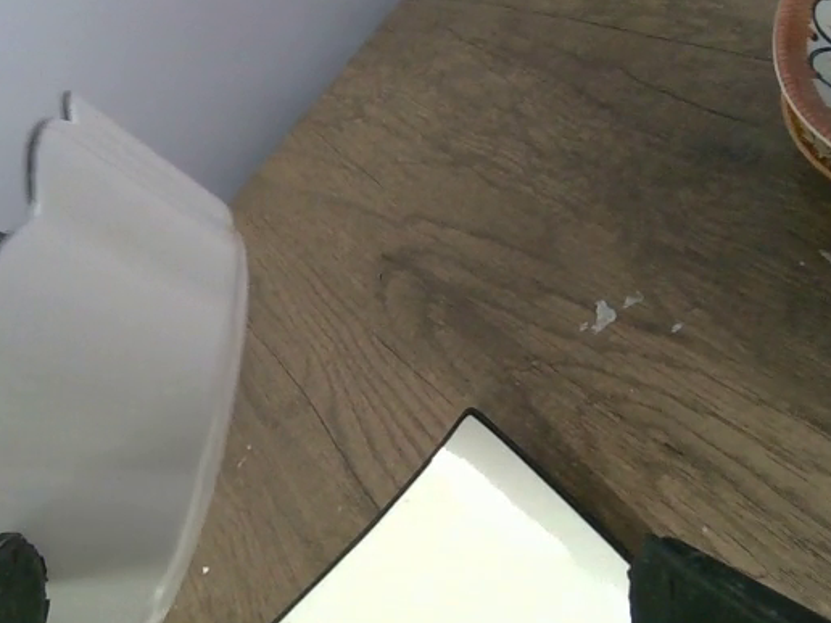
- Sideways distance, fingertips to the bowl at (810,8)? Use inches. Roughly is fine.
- right 8 in
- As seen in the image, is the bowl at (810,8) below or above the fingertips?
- above
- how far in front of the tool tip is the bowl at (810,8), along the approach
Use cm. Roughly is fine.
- 22 cm
